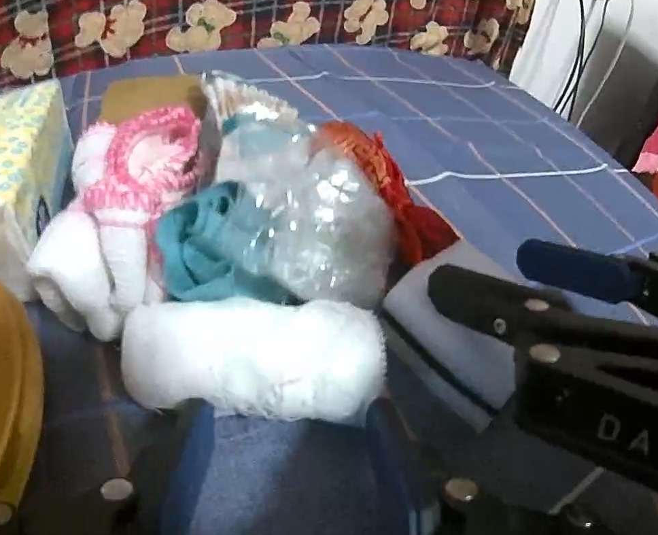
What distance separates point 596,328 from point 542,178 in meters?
0.253

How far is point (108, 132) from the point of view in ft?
0.497

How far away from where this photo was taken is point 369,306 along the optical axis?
144 mm

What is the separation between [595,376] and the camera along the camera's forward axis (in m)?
0.070

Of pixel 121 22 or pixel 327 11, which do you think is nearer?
pixel 121 22

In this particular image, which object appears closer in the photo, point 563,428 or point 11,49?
point 563,428

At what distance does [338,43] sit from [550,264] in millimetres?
416

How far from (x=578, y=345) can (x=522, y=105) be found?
1.461 feet

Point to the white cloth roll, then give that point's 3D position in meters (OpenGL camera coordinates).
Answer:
(253, 361), at (-0.021, -0.026, -0.111)

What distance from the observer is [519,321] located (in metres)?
0.105

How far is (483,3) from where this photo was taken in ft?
1.624

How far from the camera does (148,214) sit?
12.4 cm

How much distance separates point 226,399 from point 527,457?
11.0 centimetres

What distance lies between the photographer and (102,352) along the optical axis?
0.429ft

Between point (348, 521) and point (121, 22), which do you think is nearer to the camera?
point (348, 521)

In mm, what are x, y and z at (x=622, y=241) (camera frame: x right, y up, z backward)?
(227, 25, -262)

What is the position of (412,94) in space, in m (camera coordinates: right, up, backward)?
(0.083, 0.169, -0.377)

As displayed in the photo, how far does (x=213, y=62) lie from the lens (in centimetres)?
37.1
